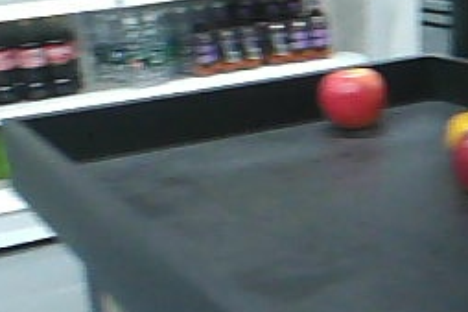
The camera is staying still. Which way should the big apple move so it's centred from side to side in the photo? left
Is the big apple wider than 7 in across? nope
